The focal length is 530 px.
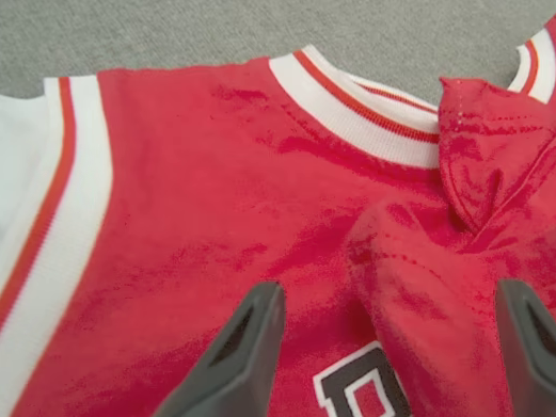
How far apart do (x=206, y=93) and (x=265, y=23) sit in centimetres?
6.7

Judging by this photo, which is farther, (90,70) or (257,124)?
(90,70)

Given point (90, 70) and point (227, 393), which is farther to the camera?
point (90, 70)

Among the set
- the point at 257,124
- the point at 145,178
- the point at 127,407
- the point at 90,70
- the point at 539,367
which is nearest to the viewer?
the point at 539,367

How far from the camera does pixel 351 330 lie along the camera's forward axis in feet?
0.473

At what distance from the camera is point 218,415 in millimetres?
76

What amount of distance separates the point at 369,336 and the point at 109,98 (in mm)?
116

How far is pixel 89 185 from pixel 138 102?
0.043 meters

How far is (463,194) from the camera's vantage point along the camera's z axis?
165 mm

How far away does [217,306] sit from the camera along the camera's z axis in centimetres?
14.4

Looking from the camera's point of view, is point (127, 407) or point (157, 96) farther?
point (157, 96)

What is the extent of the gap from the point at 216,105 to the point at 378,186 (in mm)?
63

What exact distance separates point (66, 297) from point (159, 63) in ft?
0.378

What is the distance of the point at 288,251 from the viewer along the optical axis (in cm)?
15.4

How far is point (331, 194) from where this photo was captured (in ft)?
0.546

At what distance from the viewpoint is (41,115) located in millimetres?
176

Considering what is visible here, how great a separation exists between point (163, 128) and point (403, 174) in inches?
3.11

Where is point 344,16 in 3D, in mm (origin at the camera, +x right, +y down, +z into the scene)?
(32, -90, 253)

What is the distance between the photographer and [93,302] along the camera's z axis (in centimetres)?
13.8

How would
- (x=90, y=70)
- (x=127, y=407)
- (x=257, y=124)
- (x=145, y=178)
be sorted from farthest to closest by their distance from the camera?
(x=90, y=70)
(x=257, y=124)
(x=145, y=178)
(x=127, y=407)

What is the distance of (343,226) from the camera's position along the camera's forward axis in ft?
0.525

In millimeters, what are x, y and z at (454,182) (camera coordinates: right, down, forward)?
(58, -9, 167)

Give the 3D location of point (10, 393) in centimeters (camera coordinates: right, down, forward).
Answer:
(-6.1, 4.3, 12.8)
